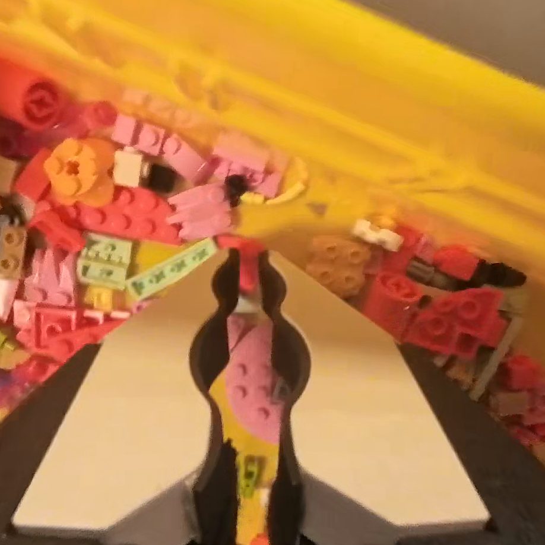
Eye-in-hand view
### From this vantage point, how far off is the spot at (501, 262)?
16.0 centimeters

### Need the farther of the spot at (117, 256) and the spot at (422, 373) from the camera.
the spot at (117, 256)

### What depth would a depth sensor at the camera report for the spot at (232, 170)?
14.9 centimeters

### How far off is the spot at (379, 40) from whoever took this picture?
5.6 centimeters

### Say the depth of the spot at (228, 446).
16.7 centimeters

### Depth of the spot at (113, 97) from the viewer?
13.3 centimeters

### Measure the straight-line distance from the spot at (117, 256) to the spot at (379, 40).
11.9 centimeters

